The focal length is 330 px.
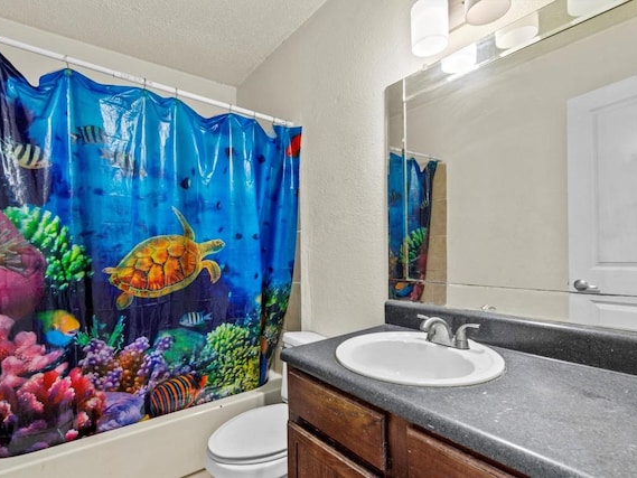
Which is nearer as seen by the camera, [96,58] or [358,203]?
[358,203]

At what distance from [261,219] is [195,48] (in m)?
1.16

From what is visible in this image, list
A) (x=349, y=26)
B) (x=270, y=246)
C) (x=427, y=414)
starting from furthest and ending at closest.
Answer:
(x=270, y=246)
(x=349, y=26)
(x=427, y=414)

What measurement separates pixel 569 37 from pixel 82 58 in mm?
2395

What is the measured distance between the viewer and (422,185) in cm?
133

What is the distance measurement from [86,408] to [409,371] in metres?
1.33

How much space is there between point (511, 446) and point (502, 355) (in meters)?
0.48

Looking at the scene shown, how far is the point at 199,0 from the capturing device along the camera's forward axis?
163 cm

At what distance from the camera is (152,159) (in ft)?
5.00

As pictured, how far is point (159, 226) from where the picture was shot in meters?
1.53

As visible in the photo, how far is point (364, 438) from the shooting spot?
0.80 metres

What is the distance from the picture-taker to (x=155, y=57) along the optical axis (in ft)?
6.93

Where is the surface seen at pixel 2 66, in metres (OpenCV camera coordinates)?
(-1.16, -0.63, 1.18)

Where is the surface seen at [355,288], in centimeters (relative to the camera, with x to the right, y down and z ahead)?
(17, 23, 155)

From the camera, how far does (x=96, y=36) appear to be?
6.18 ft

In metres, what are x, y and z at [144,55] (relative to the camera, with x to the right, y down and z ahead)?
(-1.11, -1.17, 2.09)

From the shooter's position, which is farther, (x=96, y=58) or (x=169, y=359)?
(x=96, y=58)

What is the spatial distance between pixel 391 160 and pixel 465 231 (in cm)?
42

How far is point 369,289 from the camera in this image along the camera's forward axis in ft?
4.87

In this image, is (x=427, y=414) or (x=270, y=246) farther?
(x=270, y=246)

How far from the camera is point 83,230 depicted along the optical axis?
53.3 inches

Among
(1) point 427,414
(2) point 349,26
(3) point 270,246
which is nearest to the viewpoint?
(1) point 427,414

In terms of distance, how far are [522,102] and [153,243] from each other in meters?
1.53
